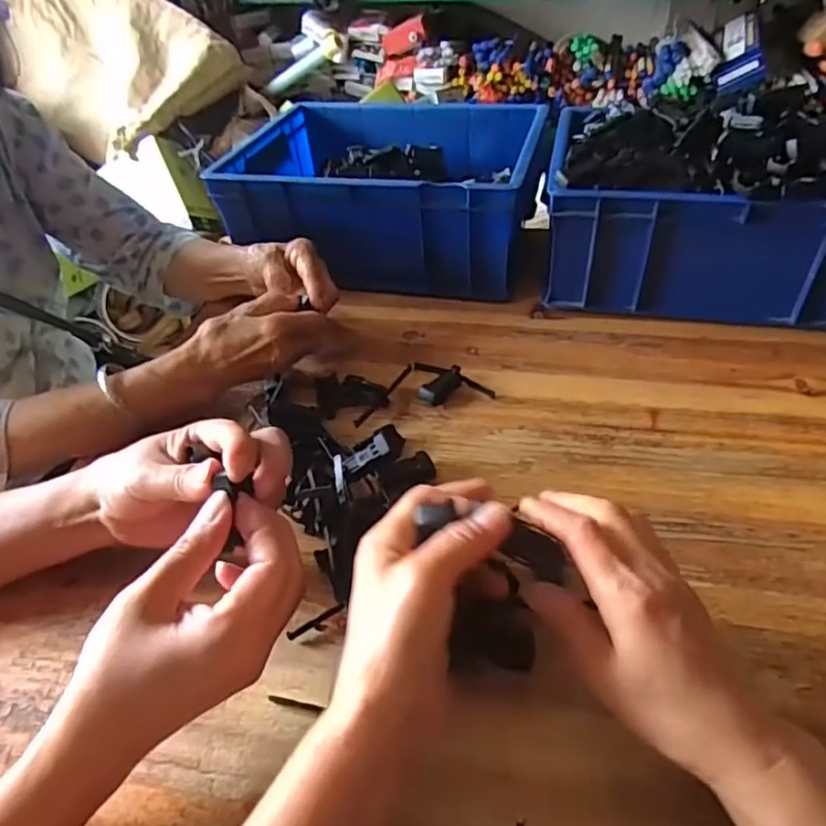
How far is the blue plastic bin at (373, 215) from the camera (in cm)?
72.7
